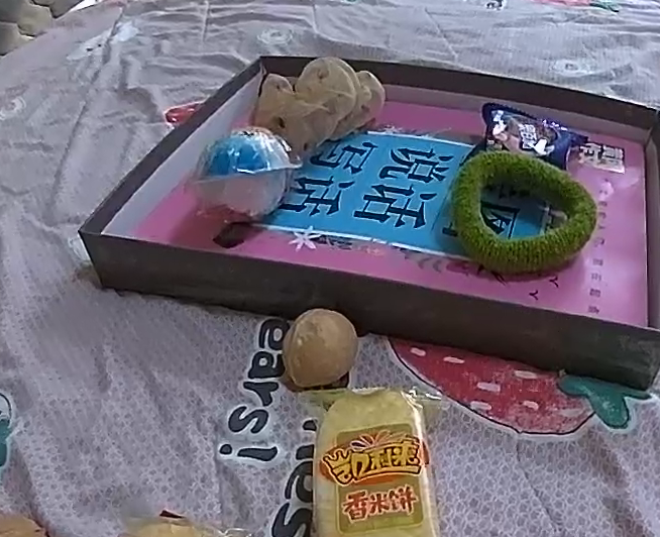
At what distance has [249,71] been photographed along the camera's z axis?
465mm

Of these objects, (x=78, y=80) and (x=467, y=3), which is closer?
(x=78, y=80)

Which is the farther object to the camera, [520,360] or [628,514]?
[520,360]

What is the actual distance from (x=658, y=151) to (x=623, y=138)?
36 millimetres

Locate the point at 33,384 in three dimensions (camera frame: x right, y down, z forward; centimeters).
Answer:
(-14.6, 4.8, 27.5)

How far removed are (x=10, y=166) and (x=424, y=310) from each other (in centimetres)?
37.3

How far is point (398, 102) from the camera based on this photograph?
1.490ft

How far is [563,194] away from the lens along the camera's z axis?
0.315 metres

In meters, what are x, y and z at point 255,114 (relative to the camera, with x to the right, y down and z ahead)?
(-0.051, -0.102, 0.400)

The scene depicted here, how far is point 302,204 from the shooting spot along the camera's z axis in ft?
1.199

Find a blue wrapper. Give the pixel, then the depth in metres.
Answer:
[528, 131], 0.362 metres

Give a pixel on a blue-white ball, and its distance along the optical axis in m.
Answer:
[245, 174], 0.313 m

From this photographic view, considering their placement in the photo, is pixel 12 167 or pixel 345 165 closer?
pixel 345 165

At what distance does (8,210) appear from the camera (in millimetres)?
402

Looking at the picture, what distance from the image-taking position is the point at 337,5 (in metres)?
0.638

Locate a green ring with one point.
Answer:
(526,212)

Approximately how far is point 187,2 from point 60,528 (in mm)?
665

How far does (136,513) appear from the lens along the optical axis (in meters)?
0.215

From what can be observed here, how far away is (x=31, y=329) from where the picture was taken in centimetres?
30.7

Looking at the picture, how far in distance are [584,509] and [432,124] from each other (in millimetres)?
298
